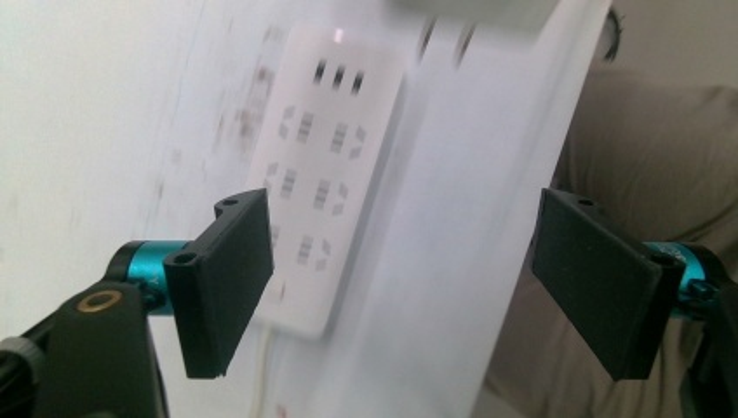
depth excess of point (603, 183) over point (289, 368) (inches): 4.9
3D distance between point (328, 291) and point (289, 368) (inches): 3.3
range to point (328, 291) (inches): 10.4
